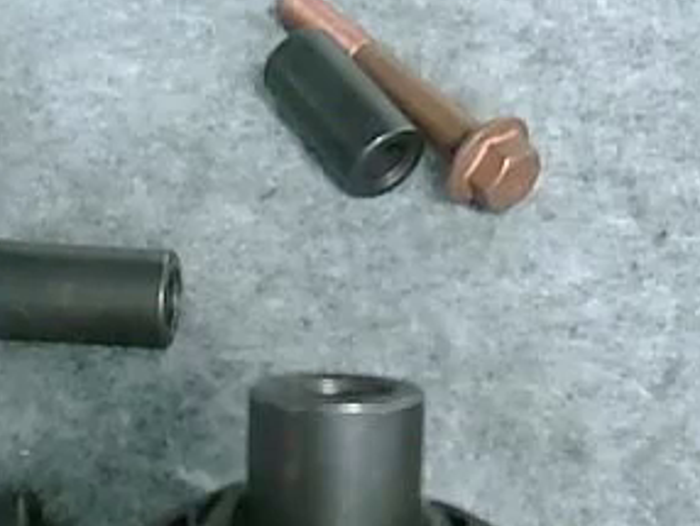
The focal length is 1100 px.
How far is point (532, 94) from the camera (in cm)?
23.6
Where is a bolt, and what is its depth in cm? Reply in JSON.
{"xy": [495, 165], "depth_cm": 20.8}
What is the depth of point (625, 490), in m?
0.185
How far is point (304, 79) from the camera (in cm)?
21.7
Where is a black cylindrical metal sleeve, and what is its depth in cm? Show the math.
Position in the image: (365, 143)
Edges: (280, 47), (399, 183)
Span in pixels = sqrt((399 - 280)**2 + (183 - 47)**2) = 181 px
True span ~ 3.7 cm
Depth = focal length * true span / span in pixels = 1100 * 3.7 / 181 = 22.5 cm
